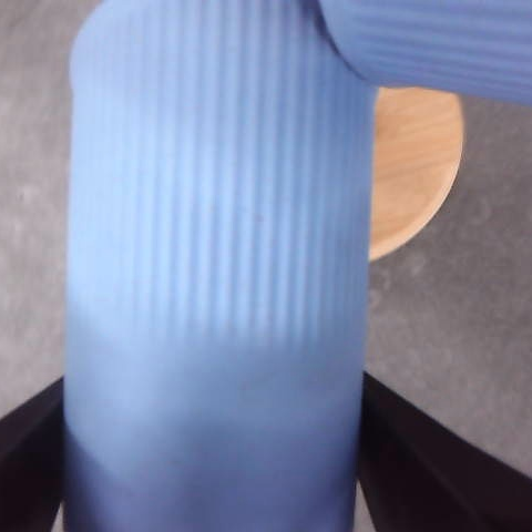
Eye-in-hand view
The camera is 286 millimeters above the floor.
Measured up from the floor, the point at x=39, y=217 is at 0 millimeters.
